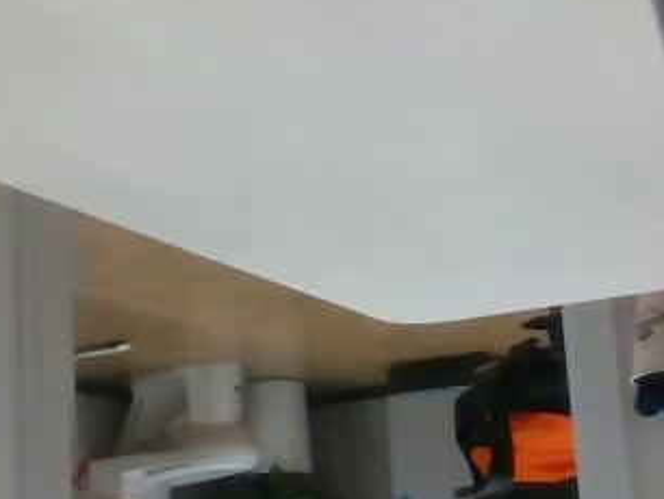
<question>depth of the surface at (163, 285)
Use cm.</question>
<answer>472 centimetres</answer>
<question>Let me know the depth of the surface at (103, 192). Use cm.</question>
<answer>48 centimetres</answer>
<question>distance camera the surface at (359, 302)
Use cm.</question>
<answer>69 centimetres</answer>
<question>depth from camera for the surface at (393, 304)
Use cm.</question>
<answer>70 centimetres</answer>
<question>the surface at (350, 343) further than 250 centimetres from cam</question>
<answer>yes</answer>
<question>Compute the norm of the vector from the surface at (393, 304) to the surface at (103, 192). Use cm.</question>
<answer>25 centimetres</answer>
